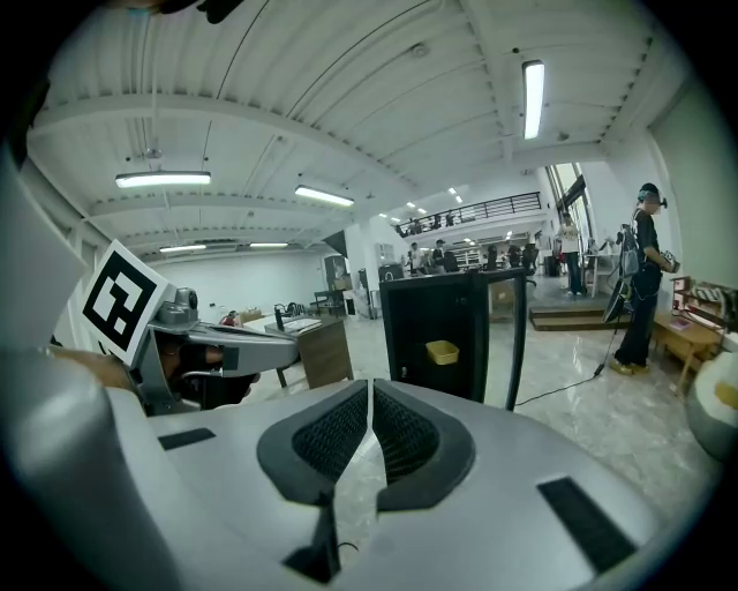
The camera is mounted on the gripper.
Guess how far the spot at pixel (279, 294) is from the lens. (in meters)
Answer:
4.916m
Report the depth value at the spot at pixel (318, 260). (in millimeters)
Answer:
5465mm
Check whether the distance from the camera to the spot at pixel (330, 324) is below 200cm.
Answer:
yep
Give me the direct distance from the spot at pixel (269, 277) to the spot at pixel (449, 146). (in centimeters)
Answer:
533.4cm
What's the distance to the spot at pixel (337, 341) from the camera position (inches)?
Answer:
56.6in
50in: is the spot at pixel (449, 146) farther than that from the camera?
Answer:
yep
